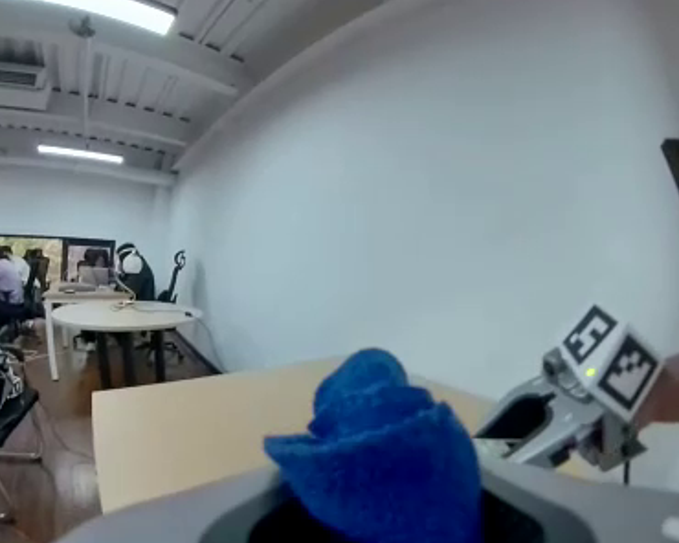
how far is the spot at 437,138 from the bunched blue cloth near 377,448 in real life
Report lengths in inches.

46.2in

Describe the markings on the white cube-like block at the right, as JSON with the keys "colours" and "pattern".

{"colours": ["black", "white"], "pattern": "square fiducial-style markers with blocky white shapes on black"}

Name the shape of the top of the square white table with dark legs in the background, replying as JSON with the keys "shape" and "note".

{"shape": "round", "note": "The white table with dark legs in the background has a rounded top, not a square one."}

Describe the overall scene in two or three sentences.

This is an indoor office-like room with pale walls, a dark wood-look floor and strip lights on a beamed ceiling. A bunched blue cloth is in the foreground in front of a light wood-coloured tabletop, with a grey mechanical device to its right. In the background on the left, people are near tables and office chairs.

